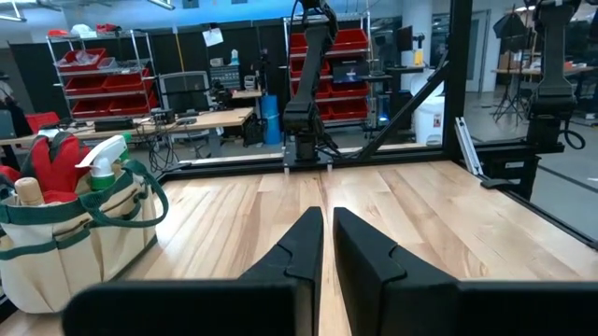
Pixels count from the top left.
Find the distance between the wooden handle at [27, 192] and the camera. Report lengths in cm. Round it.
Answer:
30 centimeters.
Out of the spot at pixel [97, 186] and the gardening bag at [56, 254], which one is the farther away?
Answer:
The spot at pixel [97, 186].
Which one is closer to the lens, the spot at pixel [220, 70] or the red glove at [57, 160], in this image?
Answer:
The red glove at [57, 160].
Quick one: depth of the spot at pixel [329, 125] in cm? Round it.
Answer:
481 centimeters.
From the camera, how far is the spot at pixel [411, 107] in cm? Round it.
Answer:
73 centimeters.
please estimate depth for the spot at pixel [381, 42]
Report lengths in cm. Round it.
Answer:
445 centimeters.
